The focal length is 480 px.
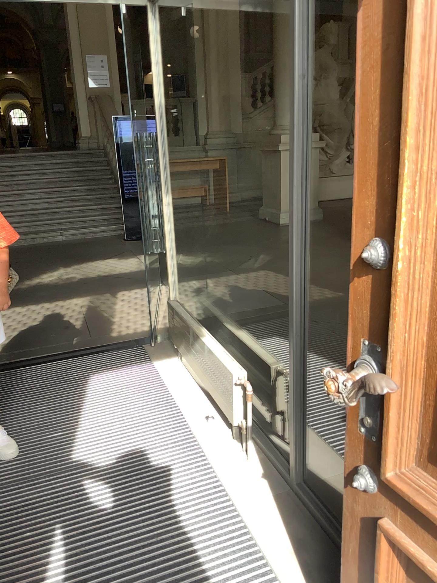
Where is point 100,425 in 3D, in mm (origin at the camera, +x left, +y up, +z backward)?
(631, -757, -2605)

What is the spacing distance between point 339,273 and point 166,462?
126 inches

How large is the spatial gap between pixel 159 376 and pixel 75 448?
0.84 metres

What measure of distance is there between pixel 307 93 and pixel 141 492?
5.66ft

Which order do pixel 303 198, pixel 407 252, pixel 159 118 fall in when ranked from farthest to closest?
pixel 159 118, pixel 303 198, pixel 407 252

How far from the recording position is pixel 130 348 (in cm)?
359

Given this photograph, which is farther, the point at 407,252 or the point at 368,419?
the point at 368,419

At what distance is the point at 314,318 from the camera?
12.9 feet

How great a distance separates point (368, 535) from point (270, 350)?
223cm

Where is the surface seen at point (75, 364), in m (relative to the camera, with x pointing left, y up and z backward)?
(0.99, -0.55, -3.37)

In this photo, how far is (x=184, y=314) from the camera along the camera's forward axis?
3.00 metres

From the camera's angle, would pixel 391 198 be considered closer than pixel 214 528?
Yes

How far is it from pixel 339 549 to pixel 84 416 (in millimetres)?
1587

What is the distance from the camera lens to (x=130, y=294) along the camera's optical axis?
479 centimetres

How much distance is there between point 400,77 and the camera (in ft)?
2.66

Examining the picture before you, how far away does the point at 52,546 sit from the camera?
1838 mm

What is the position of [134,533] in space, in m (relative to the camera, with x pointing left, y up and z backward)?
(0.32, -0.96, -1.88)

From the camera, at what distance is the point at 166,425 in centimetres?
258

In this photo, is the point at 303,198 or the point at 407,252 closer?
the point at 407,252

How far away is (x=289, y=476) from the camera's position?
6.70ft

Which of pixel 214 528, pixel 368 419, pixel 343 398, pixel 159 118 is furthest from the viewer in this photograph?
pixel 159 118

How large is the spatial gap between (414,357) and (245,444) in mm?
1617

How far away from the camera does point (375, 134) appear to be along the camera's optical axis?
0.89 metres
